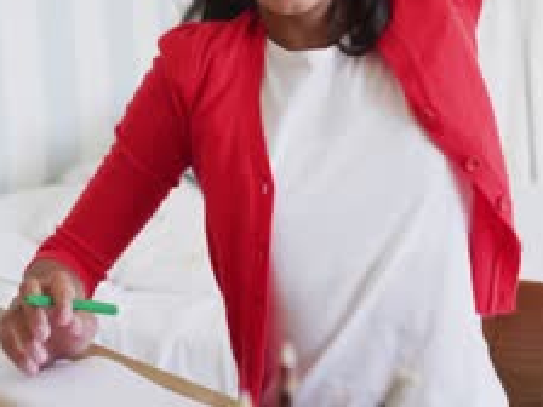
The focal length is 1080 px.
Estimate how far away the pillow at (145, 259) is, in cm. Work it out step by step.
Opposite edges: (30, 236), (204, 229)
Physical size ~ 30.3 cm
Size in the image = sqrt((204 - 30)**2 + (236 - 229)**2) = 174 px
Distance from the camera = focal length * physical size / size in the image = 1080 * 30.3 / 174 = 188.1 cm
